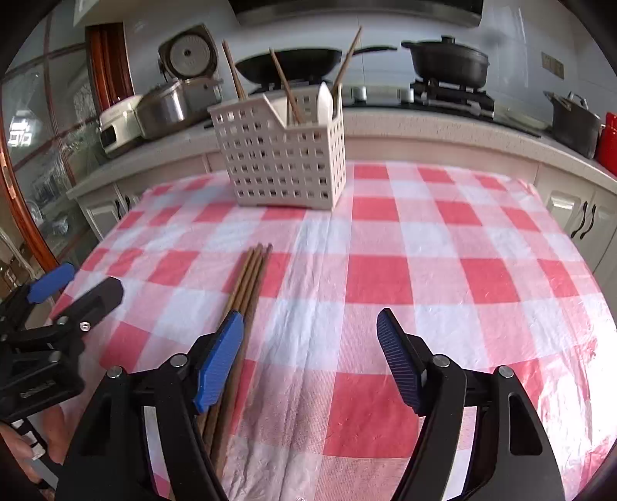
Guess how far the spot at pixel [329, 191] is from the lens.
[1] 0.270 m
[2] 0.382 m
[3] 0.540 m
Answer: [1]
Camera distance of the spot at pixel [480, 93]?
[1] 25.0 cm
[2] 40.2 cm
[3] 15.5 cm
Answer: [2]
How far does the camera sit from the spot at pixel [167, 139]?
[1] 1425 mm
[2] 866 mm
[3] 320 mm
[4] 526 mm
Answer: [4]
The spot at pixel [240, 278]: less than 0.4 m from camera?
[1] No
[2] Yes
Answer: [2]
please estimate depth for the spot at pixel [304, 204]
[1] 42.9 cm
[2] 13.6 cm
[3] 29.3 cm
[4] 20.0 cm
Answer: [3]
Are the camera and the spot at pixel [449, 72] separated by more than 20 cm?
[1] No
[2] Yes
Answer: [2]
